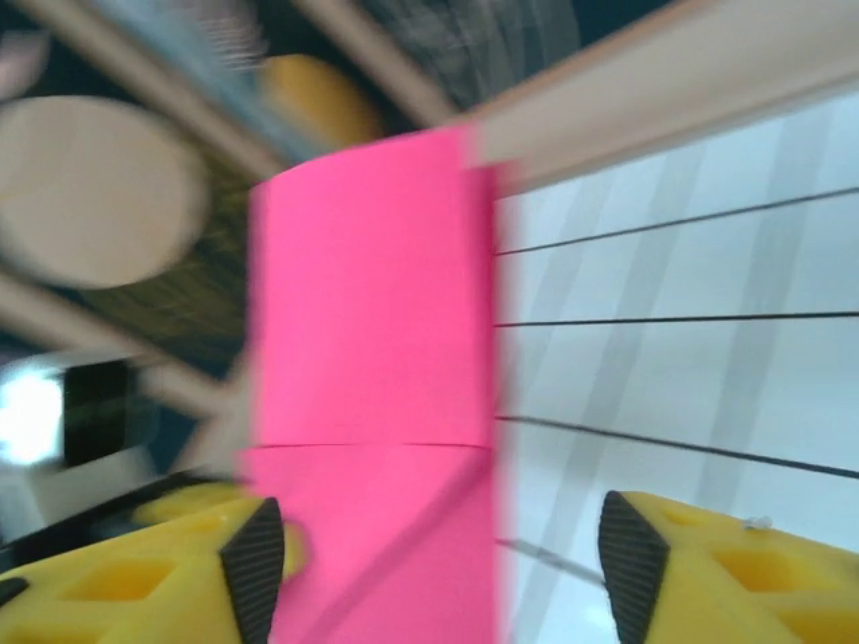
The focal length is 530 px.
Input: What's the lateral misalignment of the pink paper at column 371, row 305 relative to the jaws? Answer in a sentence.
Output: The TCP must translate sideways to align with the pink paper at column 371, row 305, by 22 mm left.
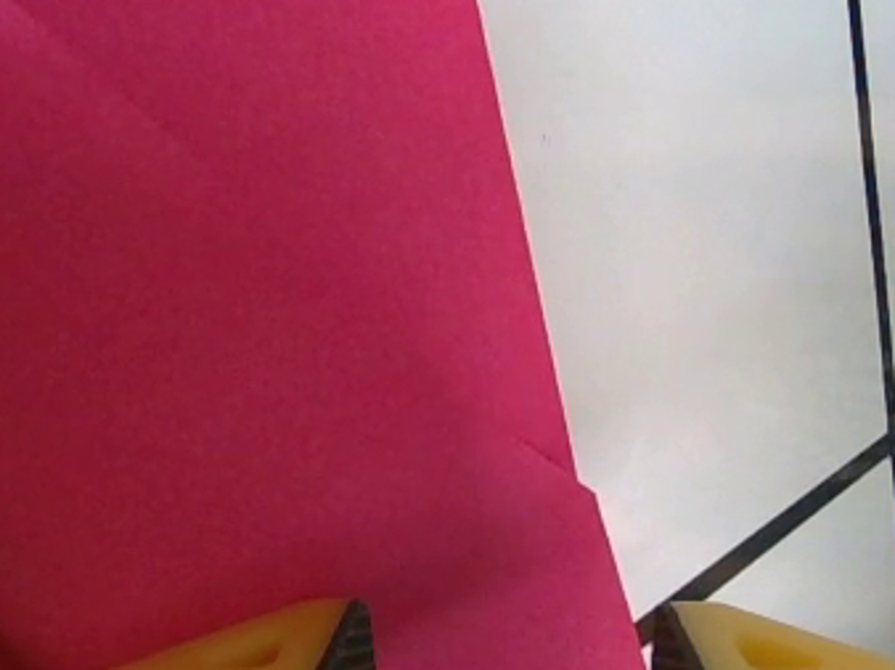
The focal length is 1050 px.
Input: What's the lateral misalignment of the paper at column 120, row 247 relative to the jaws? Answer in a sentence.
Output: The TCP must translate sideways to align with the paper at column 120, row 247, by 30 mm left.
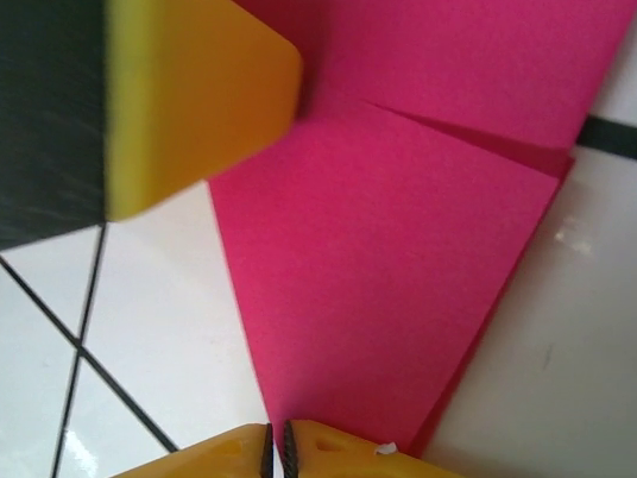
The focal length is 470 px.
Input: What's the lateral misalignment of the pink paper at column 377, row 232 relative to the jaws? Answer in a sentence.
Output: The TCP must translate sideways to align with the pink paper at column 377, row 232, by 17 mm right.
